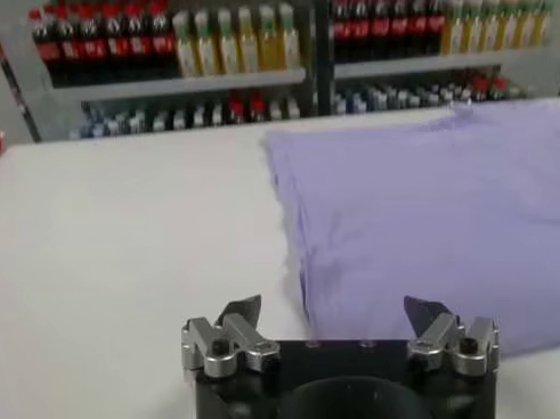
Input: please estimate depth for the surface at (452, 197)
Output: ~15.4 in
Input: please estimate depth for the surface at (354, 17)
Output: ~51.4 in
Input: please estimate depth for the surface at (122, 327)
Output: ~11.3 in
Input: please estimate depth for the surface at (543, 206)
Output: ~14.3 in
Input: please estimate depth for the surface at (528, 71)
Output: ~60.7 in
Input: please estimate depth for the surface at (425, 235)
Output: ~13.4 in
